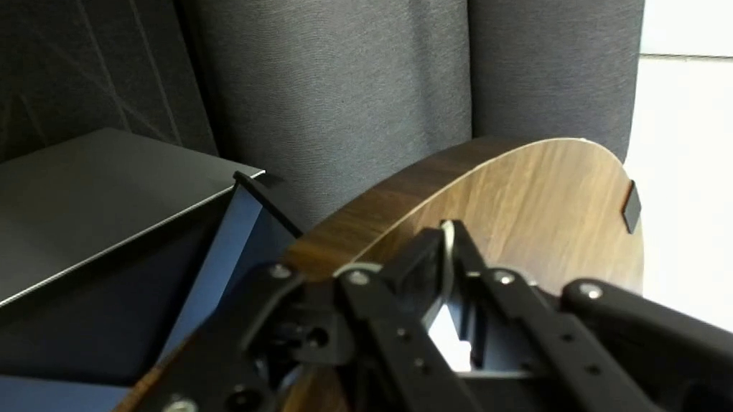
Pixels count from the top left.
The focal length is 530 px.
> depth of pixel [398, 136]
(A) 2.040 meters (B) 1.177 meters
B
> depth of the paper towel at [448, 242]
(A) 0.267 meters (B) 0.091 meters (C) 0.156 meters (D) 0.053 meters
C
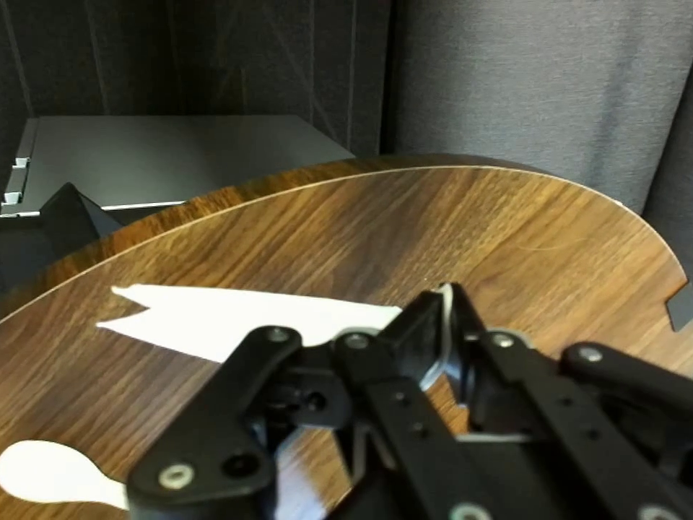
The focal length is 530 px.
> depth of pixel [619, 159]
(A) 2.409 meters (B) 9.554 meters (C) 4.797 meters (D) 1.209 meters
D
> depth of pixel [330, 186]
(A) 0.259 meters (B) 0.391 meters (C) 0.113 meters (D) 0.171 meters
A
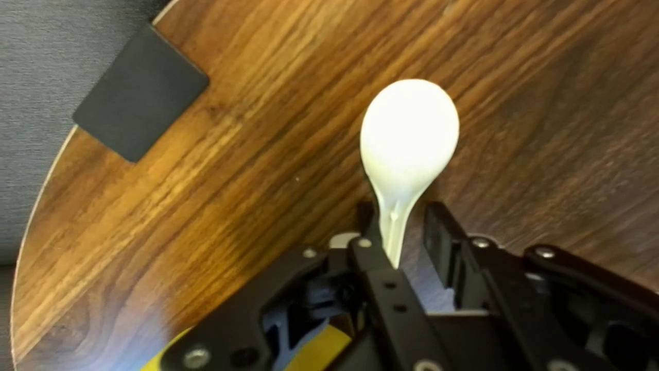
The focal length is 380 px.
> depth of the spoon at [410, 134]
(A) 0.074 meters (B) 0.141 meters (C) 0.266 meters
B
> depth of pixel [236, 310]
(A) 0.094 meters (B) 0.202 meters (C) 0.043 meters (D) 0.437 meters
A
